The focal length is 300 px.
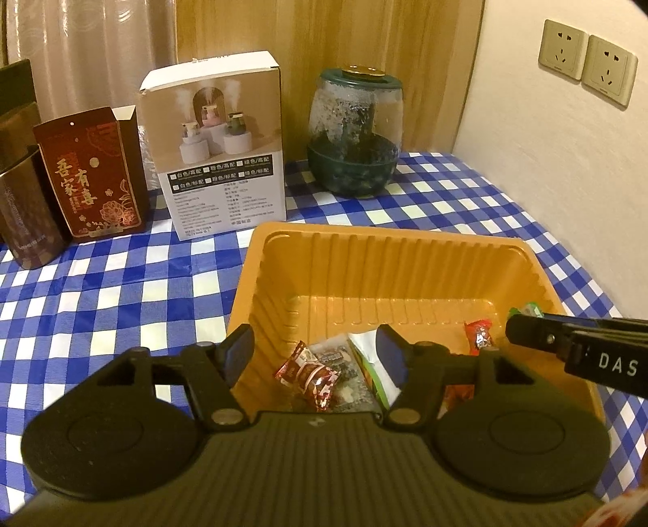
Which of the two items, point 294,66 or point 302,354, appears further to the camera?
point 294,66

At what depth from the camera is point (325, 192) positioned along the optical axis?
417 mm

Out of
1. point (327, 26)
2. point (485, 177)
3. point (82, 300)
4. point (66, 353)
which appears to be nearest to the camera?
point (66, 353)

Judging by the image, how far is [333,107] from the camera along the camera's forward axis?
1.068 ft

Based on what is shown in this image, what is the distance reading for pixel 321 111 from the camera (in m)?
0.340

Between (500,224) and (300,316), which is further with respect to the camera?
(500,224)

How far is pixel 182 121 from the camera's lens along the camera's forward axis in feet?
0.794

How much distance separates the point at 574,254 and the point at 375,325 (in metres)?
0.375

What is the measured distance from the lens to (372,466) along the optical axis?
0.045 meters

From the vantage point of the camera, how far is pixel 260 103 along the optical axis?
0.255m

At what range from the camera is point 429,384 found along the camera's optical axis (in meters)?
0.072

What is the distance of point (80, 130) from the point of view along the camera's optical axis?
22.3 cm

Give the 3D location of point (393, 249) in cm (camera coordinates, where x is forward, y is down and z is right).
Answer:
(26.0, -0.6, 6.8)

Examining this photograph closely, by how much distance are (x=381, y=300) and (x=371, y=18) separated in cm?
39.7

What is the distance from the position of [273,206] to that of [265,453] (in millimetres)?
313

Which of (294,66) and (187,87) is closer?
(187,87)

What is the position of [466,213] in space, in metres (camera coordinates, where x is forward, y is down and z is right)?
(0.408, -0.064, 0.224)

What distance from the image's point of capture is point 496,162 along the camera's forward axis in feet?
1.552

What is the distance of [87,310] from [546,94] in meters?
0.688

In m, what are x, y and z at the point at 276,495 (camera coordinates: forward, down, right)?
(0.038, 0.040, -0.007)

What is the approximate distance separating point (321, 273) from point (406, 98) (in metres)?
0.375

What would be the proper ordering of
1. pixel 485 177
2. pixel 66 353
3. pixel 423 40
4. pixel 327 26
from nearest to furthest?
pixel 66 353, pixel 327 26, pixel 423 40, pixel 485 177

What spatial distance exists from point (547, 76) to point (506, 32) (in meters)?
0.118
